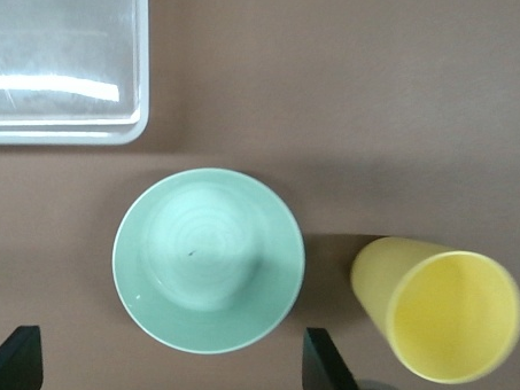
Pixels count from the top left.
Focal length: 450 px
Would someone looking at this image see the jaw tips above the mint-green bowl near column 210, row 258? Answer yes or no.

No.

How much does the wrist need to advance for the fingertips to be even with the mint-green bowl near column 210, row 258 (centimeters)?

Around 15.8 cm forward.

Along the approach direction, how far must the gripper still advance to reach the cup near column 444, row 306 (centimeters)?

The cup near column 444, row 306 is 13.7 cm ahead.

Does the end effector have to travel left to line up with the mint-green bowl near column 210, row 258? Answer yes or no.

no

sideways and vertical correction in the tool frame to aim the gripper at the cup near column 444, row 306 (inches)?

Shift 7.0 in right and 1.3 in down.

